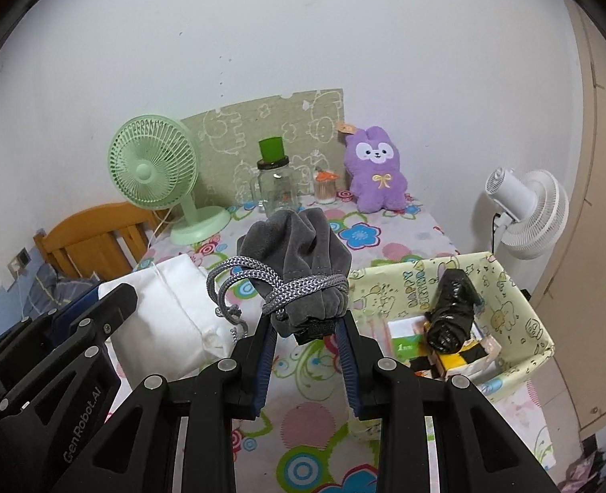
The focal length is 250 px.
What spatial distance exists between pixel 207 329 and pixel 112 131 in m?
0.787

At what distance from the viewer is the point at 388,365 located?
0.235 ft

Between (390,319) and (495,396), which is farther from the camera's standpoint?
(390,319)

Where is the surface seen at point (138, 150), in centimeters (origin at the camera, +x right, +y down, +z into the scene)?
(-31.7, -18.8, 37.3)

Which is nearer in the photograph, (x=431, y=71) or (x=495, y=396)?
(x=495, y=396)

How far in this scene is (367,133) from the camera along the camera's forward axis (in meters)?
0.560

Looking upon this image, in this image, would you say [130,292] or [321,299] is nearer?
[321,299]

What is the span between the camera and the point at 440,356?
0.192m

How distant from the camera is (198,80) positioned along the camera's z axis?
49.2cm

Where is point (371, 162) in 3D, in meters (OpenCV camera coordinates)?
(0.154, -0.190, 0.518)

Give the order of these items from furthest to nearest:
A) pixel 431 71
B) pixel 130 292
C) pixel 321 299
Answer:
pixel 431 71
pixel 130 292
pixel 321 299

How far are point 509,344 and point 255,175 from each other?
26.10 inches

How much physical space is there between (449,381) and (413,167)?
2.242ft

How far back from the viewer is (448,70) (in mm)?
454

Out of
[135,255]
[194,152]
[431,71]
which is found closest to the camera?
[194,152]

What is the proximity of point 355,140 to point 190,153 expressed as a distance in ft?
1.229

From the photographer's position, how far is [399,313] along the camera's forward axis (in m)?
0.273

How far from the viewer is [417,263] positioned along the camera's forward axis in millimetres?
242

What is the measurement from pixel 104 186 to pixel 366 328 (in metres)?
0.899

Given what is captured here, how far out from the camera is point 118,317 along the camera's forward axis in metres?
0.102

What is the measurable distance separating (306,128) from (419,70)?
13.89 inches

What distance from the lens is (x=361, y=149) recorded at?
0.533m

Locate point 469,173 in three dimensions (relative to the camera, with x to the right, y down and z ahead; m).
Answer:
(0.524, -0.236, 0.623)
